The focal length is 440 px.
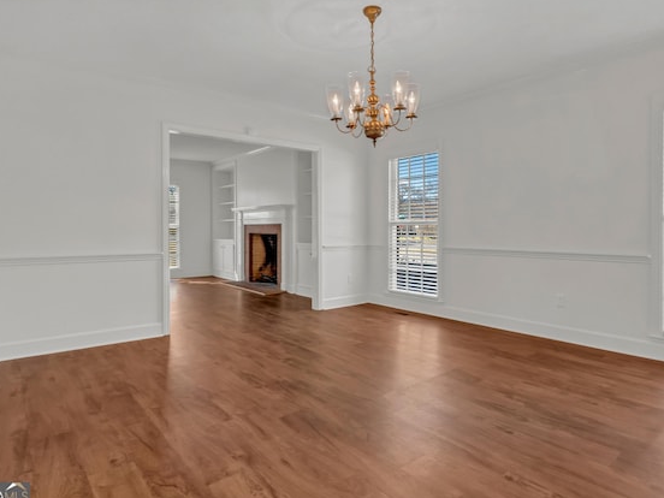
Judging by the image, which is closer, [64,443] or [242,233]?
[64,443]

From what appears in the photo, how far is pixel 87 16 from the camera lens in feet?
10.4

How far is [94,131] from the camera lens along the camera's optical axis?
4181 mm

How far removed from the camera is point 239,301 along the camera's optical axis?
686 centimetres

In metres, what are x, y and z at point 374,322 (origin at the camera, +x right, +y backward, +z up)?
(0.51, -5.17, -0.88)

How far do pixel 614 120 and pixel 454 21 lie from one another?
1851 mm

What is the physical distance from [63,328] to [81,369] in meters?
0.77

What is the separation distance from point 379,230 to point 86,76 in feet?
12.9

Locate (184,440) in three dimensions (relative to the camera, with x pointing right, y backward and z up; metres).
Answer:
(-0.78, -2.31, -1.01)

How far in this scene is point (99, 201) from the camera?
13.9 ft

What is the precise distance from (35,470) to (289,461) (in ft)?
3.82

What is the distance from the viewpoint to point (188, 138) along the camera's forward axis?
7.60m

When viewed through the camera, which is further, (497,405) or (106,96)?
(106,96)

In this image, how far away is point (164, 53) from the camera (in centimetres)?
381

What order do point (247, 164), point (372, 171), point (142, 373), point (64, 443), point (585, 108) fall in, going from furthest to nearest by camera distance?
point (247, 164) → point (372, 171) → point (585, 108) → point (142, 373) → point (64, 443)

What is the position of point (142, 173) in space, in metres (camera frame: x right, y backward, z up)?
(-1.92, -4.46, 0.76)

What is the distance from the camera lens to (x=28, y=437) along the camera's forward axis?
2368 millimetres

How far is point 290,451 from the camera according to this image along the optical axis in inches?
86.3

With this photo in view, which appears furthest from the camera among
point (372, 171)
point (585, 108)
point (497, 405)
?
point (372, 171)

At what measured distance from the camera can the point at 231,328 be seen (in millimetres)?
4923

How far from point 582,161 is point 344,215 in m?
3.09

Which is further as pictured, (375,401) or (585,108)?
(585,108)

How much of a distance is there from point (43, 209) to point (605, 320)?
5224 millimetres
